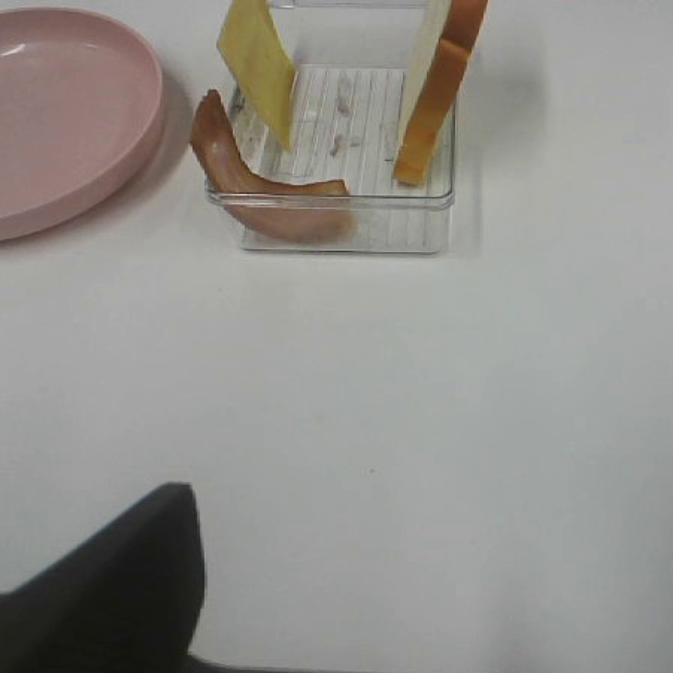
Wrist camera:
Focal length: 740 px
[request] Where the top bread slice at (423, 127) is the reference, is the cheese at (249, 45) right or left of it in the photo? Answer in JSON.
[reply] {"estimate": "left"}
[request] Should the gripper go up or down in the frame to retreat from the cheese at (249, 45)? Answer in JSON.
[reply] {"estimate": "down"}
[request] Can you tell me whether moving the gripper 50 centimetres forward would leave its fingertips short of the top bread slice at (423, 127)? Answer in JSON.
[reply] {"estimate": false}
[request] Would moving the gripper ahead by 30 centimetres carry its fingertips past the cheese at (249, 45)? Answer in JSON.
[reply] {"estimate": false}
